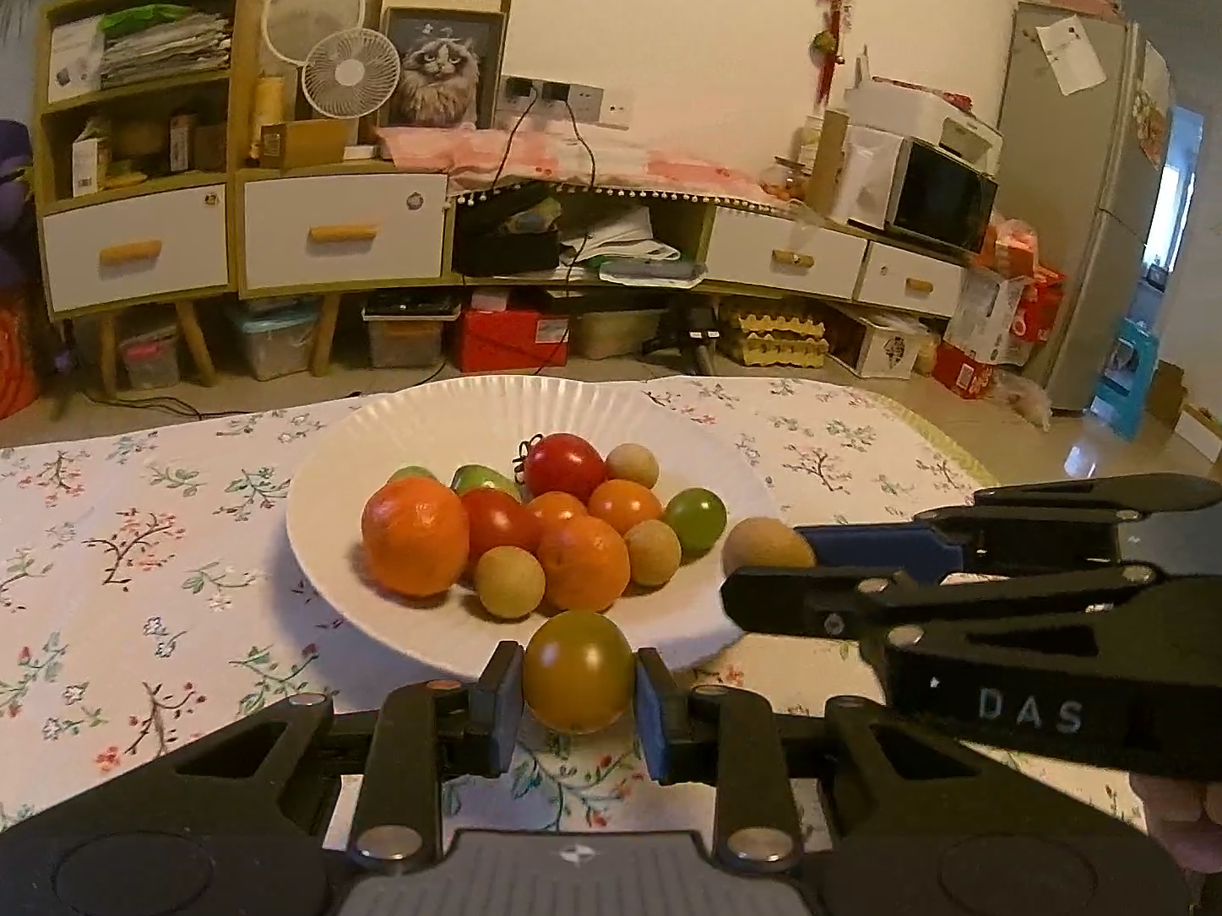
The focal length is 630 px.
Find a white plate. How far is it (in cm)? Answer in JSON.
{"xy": [470, 420], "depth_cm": 32.4}
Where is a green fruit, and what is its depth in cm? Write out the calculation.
Location: (696, 511)
Edges: (675, 533), (722, 502)
Span in the image = √((722 - 675)² + (533 - 502)²) = 56 px
Actual span ≈ 2.4 cm
Depth = focal length × actual span / span in the image = 630 × 2.4 / 56 = 27.0 cm
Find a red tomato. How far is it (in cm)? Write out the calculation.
Location: (560, 461)
Edges: (525, 462), (606, 471)
Span in the image = √((606 - 525)² + (471 - 462)²) = 81 px
Actual span ≈ 3.8 cm
Depth = focal length × actual span / span in the image = 630 × 3.8 / 81 = 29.6 cm
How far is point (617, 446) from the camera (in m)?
0.326
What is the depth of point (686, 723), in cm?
10.5
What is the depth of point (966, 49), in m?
1.305
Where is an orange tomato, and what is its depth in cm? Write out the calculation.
Location: (415, 522)
Edges: (415, 478), (415, 596)
Span in the image = 596 - 478 = 118 px
Actual span ≈ 4.2 cm
Depth = focal length × actual span / span in the image = 630 × 4.2 / 118 = 22.4 cm
